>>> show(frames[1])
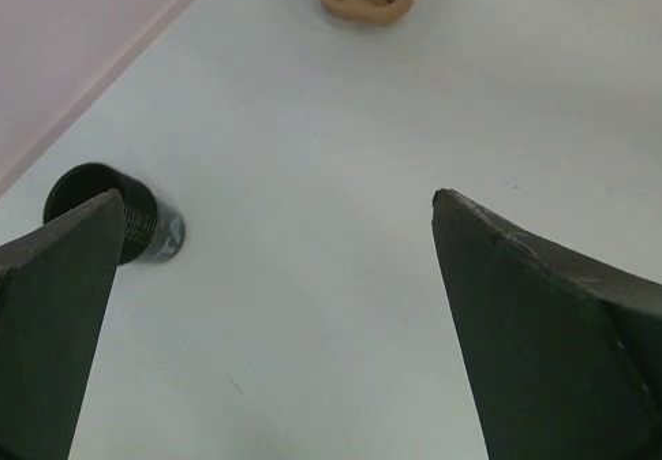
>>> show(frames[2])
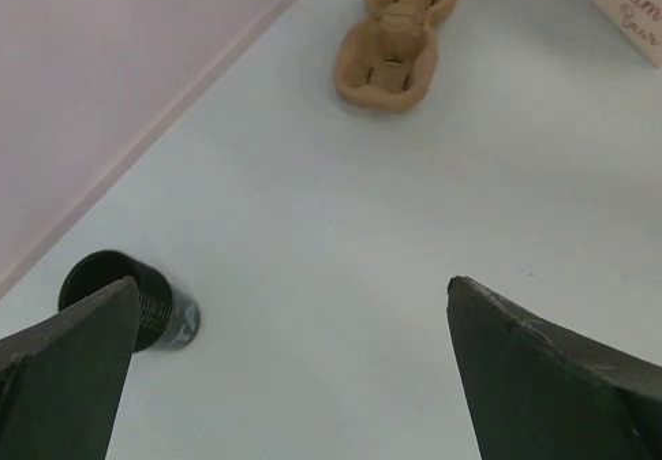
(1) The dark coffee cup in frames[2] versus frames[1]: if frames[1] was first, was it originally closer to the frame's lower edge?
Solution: no
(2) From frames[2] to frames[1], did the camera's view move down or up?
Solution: down
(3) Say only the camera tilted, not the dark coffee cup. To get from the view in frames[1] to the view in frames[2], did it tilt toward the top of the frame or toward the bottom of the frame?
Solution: toward the top of the frame
